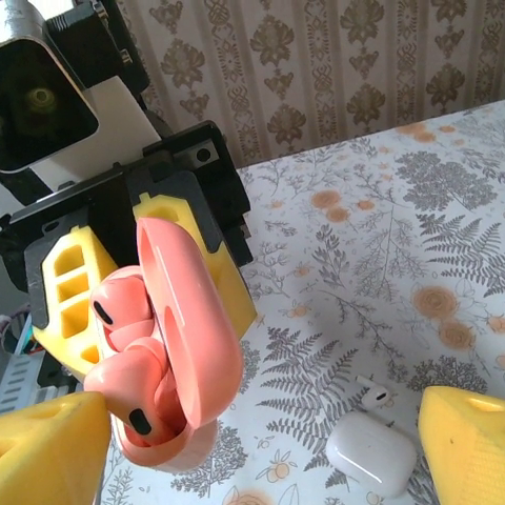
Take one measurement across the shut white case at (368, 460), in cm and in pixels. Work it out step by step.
Actual size ≈ 4.2 cm
Edges: (358, 480), (387, 426)
Apparent size = √((387 - 358)² + (480 - 426)²) = 61 px
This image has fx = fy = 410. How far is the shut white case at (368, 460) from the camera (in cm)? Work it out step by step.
Distance from the camera = focal length · actual size / apparent size = 410 · 4.2 / 61 = 28.2 cm
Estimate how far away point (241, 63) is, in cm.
64.2
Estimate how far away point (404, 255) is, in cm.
44.9
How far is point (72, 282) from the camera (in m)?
0.138
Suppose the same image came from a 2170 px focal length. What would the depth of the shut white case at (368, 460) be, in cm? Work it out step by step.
Distance from the camera = focal length · actual size / apparent size = 2170 · 4.2 / 61 = 149.4 cm
